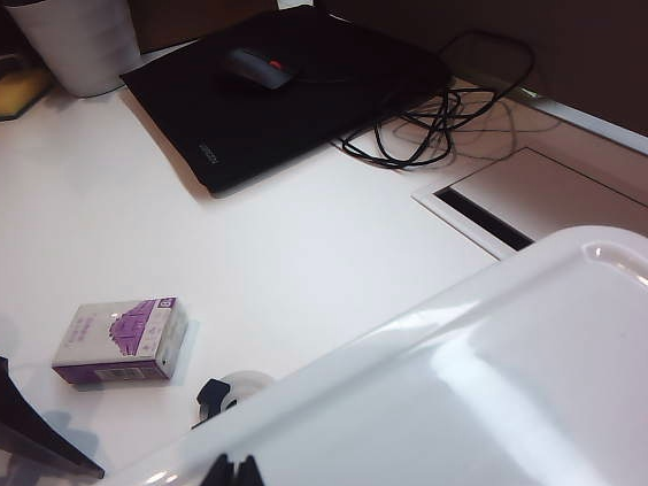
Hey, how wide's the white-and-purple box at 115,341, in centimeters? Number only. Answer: 5.5
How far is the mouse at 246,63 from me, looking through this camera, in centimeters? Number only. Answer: 58.7
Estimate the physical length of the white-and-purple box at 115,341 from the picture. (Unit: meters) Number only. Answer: 0.081
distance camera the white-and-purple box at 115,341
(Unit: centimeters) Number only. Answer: 34.6
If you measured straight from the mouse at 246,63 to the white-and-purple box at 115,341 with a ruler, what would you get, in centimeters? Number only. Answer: 37.5
